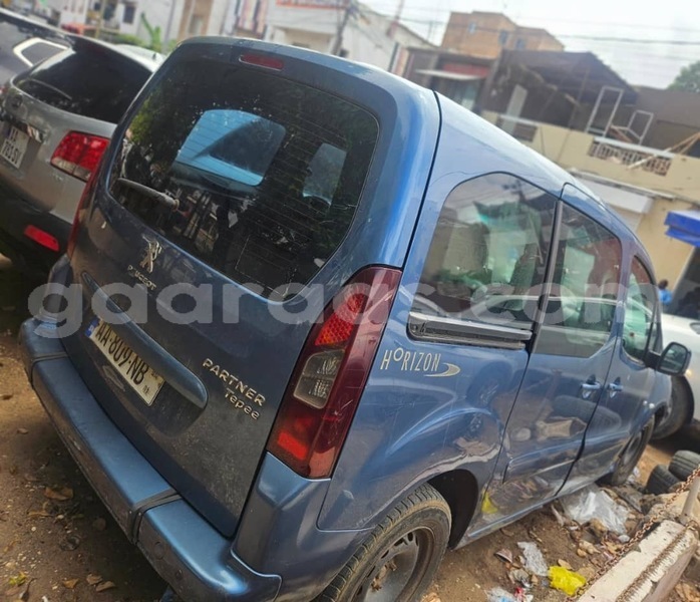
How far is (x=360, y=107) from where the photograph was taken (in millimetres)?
1745

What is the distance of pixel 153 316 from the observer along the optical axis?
6.48 ft

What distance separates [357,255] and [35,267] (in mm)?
2757

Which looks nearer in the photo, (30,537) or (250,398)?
(250,398)

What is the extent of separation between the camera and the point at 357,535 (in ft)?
5.92

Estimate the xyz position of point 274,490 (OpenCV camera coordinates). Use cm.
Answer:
(-22, 54, 162)

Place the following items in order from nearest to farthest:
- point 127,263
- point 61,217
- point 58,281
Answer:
point 127,263 < point 58,281 < point 61,217

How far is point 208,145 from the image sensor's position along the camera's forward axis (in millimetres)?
2105

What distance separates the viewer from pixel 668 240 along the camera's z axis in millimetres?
16250

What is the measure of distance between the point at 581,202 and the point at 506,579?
2.04 meters

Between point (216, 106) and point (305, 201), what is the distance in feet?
2.13

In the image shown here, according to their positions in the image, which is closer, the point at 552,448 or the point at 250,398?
the point at 250,398

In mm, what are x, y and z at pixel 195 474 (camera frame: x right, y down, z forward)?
(-493, 551, 1802)

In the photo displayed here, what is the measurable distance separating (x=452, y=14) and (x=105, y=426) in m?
40.1

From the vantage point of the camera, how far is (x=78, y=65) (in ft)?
12.1

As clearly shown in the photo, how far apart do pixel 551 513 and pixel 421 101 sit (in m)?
3.30

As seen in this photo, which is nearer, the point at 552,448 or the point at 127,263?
the point at 127,263

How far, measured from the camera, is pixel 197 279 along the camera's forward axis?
1.87 metres

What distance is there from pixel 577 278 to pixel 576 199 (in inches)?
14.8

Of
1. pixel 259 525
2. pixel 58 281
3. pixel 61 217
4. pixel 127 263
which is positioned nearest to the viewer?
pixel 259 525

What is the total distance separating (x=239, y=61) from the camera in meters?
2.05

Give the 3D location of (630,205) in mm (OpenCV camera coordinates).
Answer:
(8330, -2846, 16812)

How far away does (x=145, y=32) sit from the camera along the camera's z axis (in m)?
39.4
